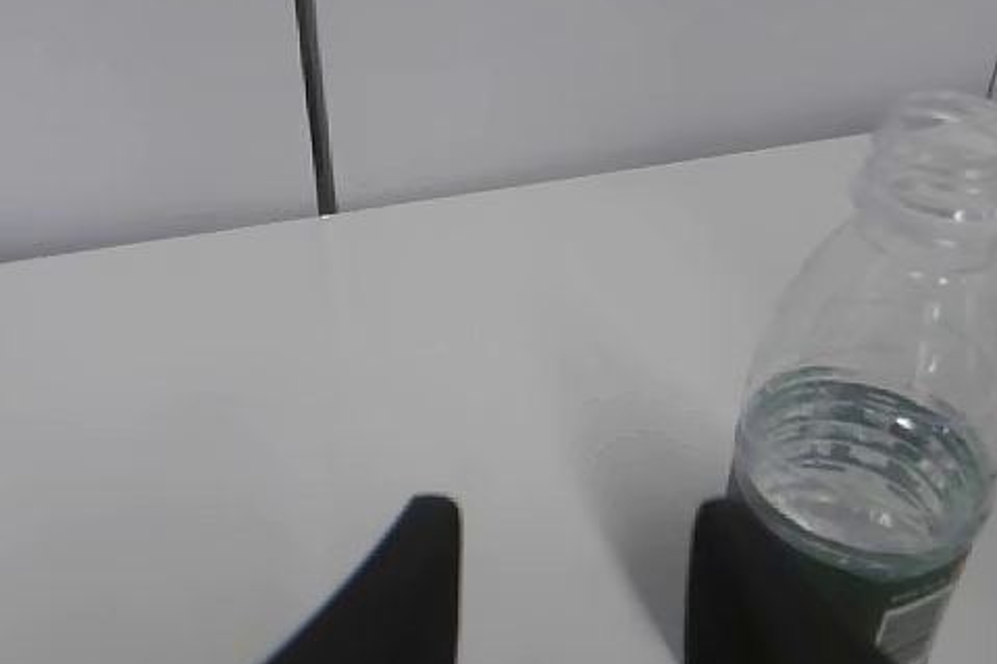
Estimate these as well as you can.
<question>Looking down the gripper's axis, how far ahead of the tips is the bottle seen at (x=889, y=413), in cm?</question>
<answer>9.0 centimeters or so.</answer>
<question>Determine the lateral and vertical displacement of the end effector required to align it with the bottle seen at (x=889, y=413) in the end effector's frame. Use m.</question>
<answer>Shift 0.065 meters right and 0.032 meters down.</answer>
